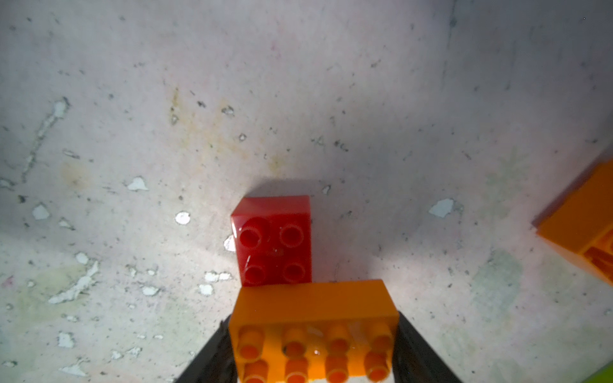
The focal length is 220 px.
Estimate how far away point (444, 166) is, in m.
0.103
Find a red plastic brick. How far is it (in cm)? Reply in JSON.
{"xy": [271, 221], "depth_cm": 8.3}
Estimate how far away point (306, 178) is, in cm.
10.2
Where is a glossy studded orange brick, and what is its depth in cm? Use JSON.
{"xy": [307, 331], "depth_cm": 7.8}
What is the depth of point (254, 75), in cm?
8.8
